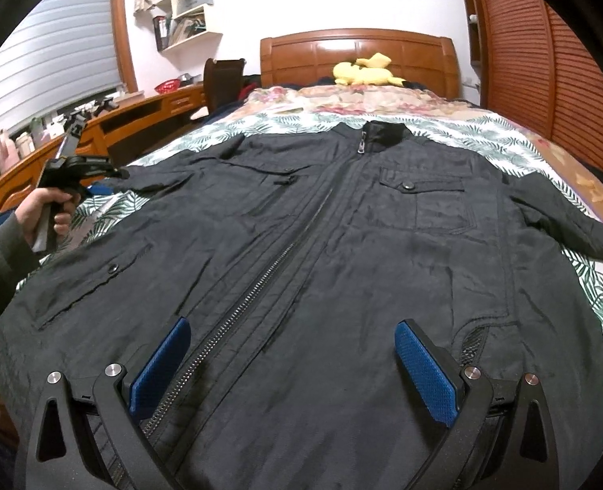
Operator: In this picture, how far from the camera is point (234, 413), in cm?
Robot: 9.0cm
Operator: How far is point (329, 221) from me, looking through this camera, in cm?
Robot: 23.4cm
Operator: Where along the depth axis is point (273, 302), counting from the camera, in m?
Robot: 0.152m
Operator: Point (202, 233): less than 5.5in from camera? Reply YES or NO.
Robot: NO
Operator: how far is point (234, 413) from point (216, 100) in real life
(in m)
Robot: 1.436m
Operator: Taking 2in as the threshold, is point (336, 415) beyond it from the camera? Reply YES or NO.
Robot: YES
